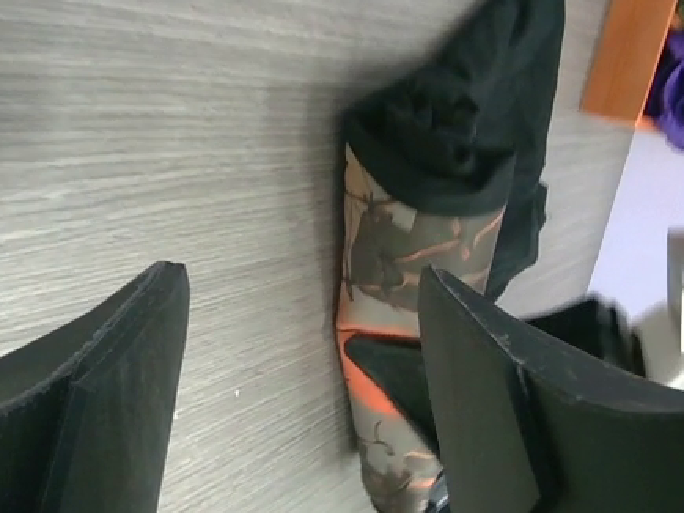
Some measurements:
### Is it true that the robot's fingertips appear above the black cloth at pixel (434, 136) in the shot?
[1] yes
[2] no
2

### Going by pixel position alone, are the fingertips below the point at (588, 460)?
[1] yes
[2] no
2

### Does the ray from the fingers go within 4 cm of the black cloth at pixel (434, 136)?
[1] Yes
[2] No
2

